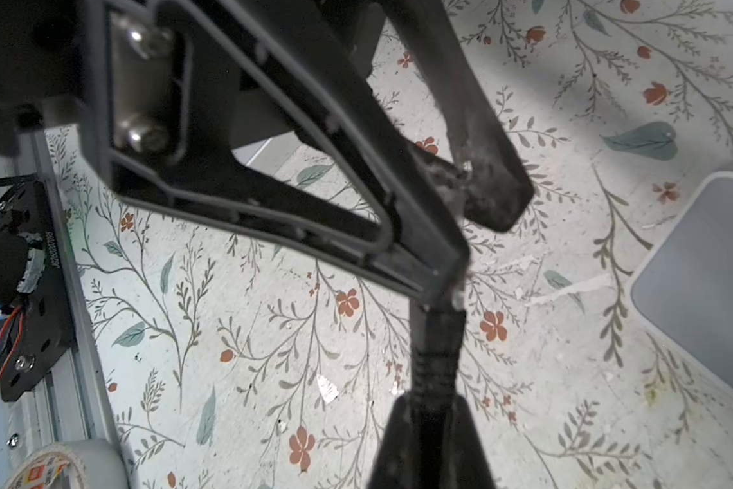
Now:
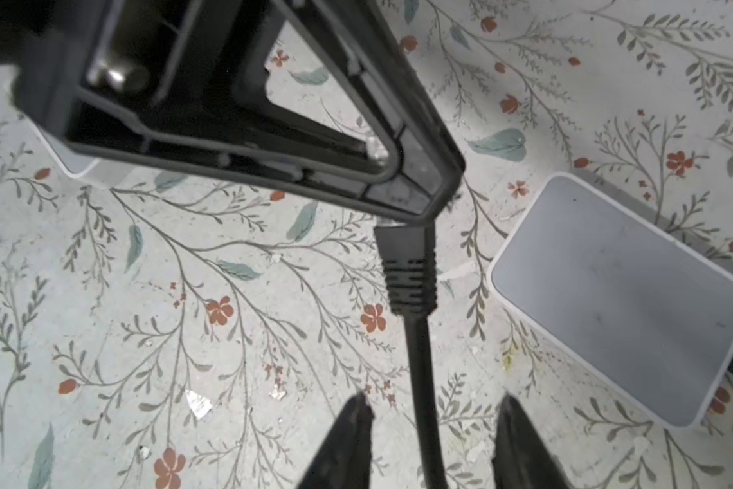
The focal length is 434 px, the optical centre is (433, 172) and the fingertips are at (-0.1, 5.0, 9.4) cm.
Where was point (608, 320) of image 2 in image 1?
out of view
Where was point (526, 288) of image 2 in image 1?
[679, 312]
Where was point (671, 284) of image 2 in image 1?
out of view
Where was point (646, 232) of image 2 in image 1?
out of view
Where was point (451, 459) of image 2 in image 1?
out of view
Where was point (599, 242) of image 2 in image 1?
out of view
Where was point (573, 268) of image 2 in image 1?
out of view
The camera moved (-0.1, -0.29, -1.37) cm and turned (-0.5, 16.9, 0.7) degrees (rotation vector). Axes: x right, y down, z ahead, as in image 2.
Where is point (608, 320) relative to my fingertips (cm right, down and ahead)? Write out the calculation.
Same point in image 1: out of view, so can't triangulate
Depth by eye ≈ 19.4 cm
Right of the camera ≈ 7.9 cm
Down from the camera ≈ 6.2 cm
From the fingertips = (right, down, depth) - fingertips = (7.9, 6.2, 19.4) - (-0.1, 5.0, 9.4) = (8.0, 1.2, 10.0) cm
Is that point where the fingertips would close? no
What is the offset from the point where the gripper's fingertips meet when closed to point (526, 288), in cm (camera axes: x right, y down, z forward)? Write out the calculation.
Same point in image 1: (679, 312)
Lens distortion: small
Corrected for the turn = (679, 312) rotated by (0.5, -16.9, -0.7) degrees = (531, 291)
Shift in x = 531 - 526 = 5 px, too small to triangulate
Depth by eye ≈ 20.3 cm
Right of the camera ≈ 4.4 cm
Down from the camera ≈ 5.1 cm
From the fingertips = (right, down, depth) - fingertips = (4.4, 5.1, 20.3) - (-0.1, 5.0, 9.4) = (4.5, 0.1, 10.9) cm
Is that point where the fingertips would close? no
